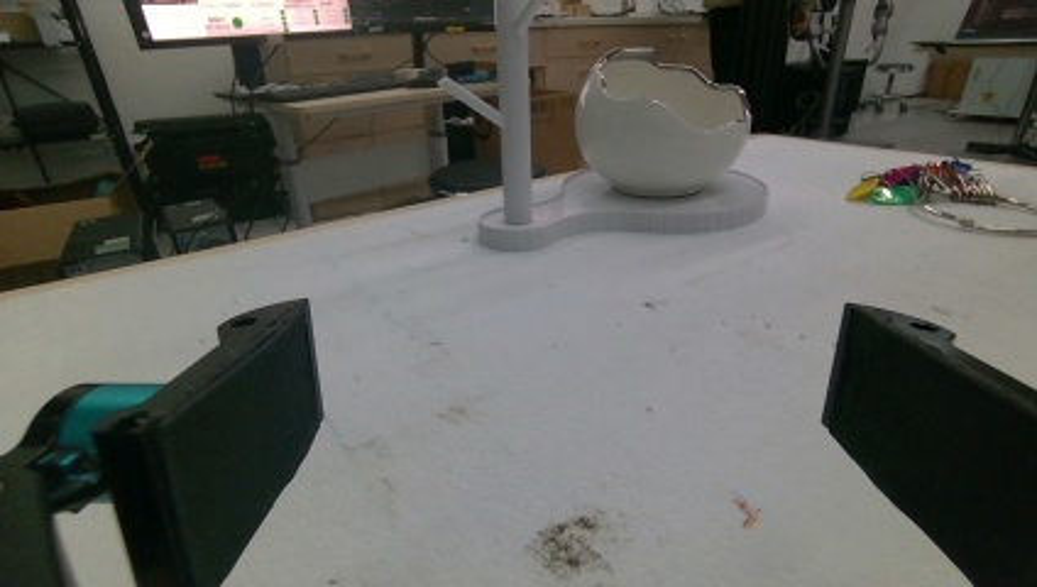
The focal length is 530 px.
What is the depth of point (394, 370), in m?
0.243
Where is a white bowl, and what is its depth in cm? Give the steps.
Pixel: (664, 121)
Endpoints: (579, 96), (732, 162)
Span in the image = √((732 − 579)² + (162 − 96)²) = 167 px
Actual span ≈ 12.6 cm
Depth = focal length × actual span / span in the image = 530 × 12.6 / 167 = 40.0 cm
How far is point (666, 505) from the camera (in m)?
0.169
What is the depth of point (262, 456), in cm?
6.8
